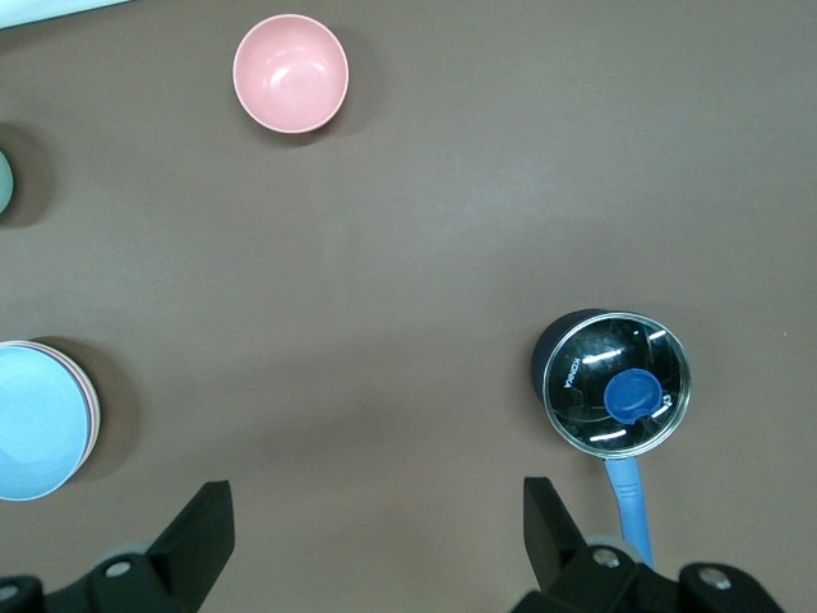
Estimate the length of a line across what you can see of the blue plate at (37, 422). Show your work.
Actual span ≈ 18.5 cm
Edge pixels: (50, 348), (50, 493)
Span in pixels = 493 - 348 = 145 px
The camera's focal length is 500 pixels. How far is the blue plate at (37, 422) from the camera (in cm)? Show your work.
Distance = focal length · actual span / span in pixels = 500 · 18.5 / 145 = 63.8 cm
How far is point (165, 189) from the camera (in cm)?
64.5
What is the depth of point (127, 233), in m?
0.651
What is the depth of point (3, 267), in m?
0.656
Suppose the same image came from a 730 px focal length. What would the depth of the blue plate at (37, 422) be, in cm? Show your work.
Distance = focal length · actual span / span in pixels = 730 · 18.5 / 145 = 93.1 cm
